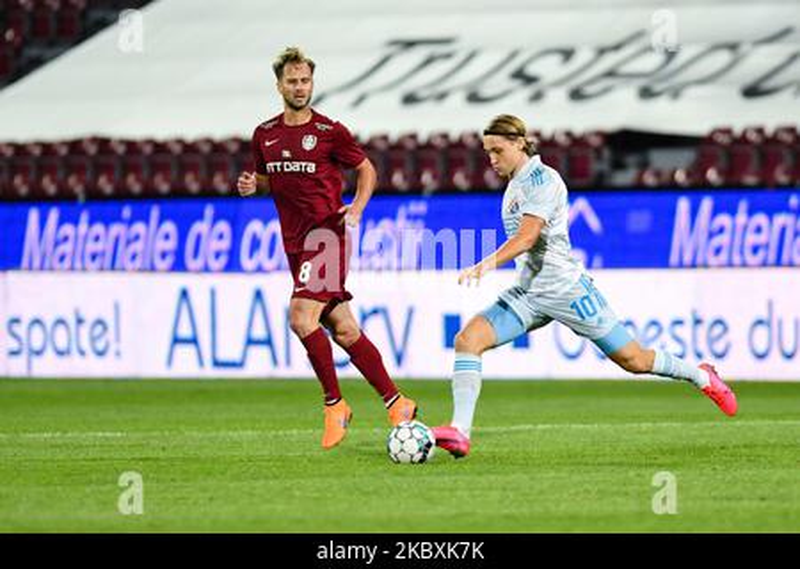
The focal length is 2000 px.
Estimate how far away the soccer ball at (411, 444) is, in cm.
1054.7
